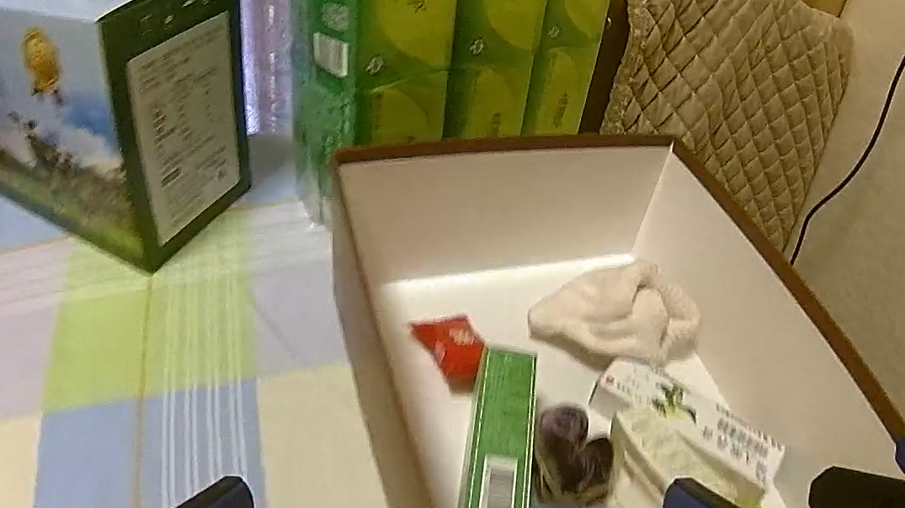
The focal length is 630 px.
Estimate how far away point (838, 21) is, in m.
0.638
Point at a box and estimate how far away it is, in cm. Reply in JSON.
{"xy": [756, 243], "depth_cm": 36.4}
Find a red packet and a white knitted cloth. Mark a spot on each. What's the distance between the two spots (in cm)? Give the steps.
Red packet: at (447, 341), depth ≈ 39.1 cm
White knitted cloth: at (615, 312), depth ≈ 38.6 cm
Offset in the image plane ≈ 10.7 cm
Depth offset = 39.1 - 38.6 = 0.5 cm
Total distance = √(offset in the image plane² + depth offset²) = √(10.7² + 0.5²) = 10.7 cm
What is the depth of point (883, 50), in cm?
62.7
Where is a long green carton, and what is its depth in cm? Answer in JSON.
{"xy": [497, 463], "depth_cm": 30.1}
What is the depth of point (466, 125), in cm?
46.1
